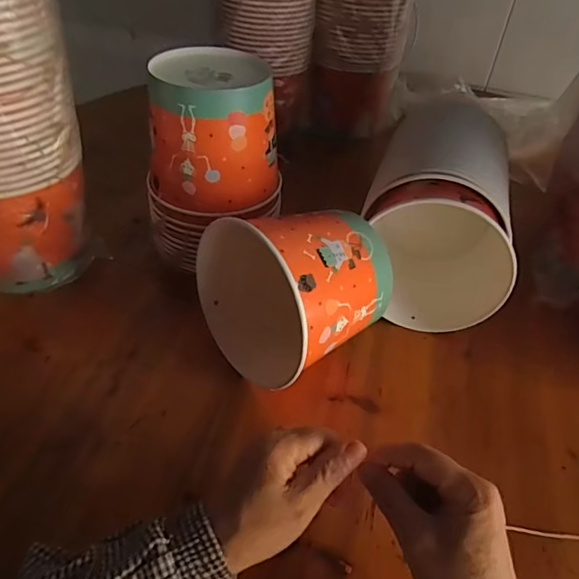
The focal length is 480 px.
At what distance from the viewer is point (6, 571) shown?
35.2 centimetres

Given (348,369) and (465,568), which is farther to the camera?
(348,369)

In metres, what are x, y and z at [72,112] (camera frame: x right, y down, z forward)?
(-0.217, -0.177, 0.481)

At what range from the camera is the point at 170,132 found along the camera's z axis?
0.506m

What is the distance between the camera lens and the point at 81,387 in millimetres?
466

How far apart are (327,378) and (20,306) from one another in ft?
1.148

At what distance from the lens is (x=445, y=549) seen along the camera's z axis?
27.0 centimetres

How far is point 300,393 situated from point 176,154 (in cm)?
28.3

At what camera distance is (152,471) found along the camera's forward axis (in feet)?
1.344

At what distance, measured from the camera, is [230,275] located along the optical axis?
0.457 meters

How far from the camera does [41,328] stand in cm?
52.6

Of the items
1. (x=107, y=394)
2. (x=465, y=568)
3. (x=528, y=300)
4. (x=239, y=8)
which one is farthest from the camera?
(x=239, y=8)

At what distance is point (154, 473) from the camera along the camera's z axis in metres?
0.408

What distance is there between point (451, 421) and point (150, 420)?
0.939ft

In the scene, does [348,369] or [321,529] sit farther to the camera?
[348,369]

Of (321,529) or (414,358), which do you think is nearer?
(321,529)

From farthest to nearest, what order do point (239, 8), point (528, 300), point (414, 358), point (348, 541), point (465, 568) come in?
point (239, 8) → point (528, 300) → point (414, 358) → point (348, 541) → point (465, 568)

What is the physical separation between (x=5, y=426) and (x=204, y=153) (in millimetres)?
318

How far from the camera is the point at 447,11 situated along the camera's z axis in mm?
1115

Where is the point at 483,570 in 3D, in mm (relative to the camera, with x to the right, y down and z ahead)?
(106, 153, 263)

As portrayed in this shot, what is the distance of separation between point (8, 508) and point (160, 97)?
39.7 centimetres

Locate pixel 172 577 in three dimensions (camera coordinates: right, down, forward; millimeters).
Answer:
(-65, 161, 270)

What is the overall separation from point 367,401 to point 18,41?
44.1 centimetres
